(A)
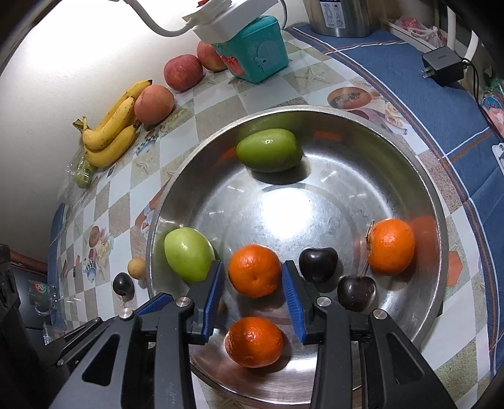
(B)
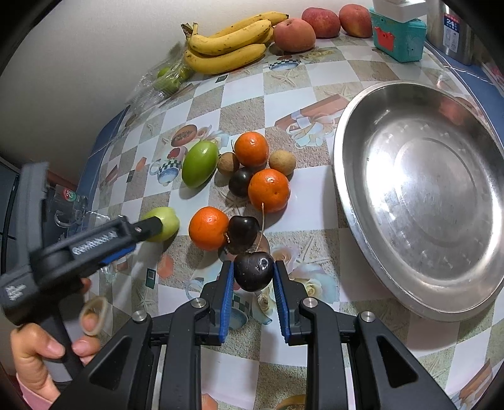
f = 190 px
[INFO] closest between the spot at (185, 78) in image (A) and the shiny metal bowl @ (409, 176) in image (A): the shiny metal bowl @ (409, 176) in image (A)
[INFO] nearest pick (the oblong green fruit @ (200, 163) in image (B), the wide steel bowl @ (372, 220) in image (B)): the wide steel bowl
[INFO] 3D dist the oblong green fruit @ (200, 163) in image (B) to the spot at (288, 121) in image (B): 109 mm
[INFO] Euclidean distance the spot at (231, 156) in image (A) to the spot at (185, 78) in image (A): 221 mm
